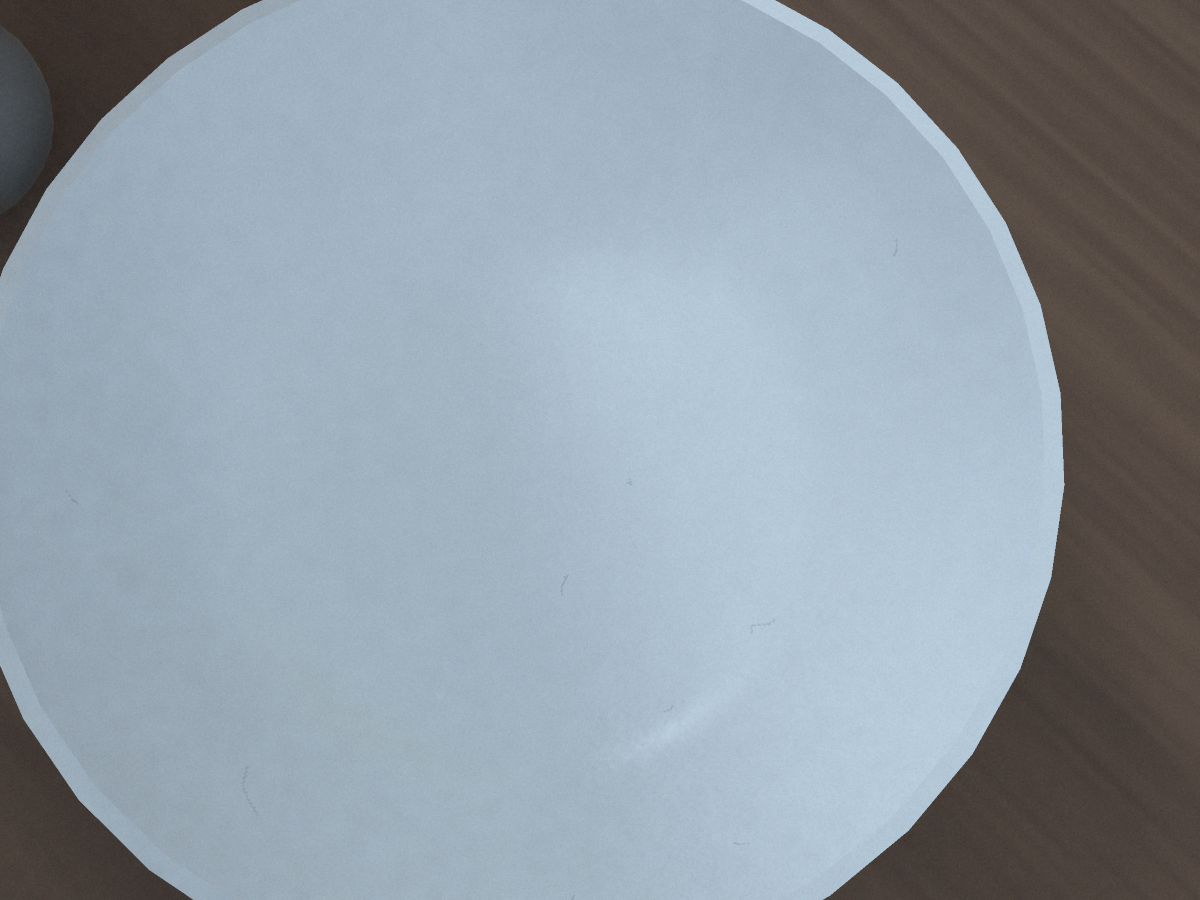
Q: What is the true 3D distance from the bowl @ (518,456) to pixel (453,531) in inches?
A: 0.7 inches
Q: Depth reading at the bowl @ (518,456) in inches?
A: 12.1 inches
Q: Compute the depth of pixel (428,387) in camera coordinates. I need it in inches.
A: 12.2 inches
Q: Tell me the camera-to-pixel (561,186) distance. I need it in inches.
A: 12.4 inches
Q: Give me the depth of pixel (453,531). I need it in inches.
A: 11.9 inches
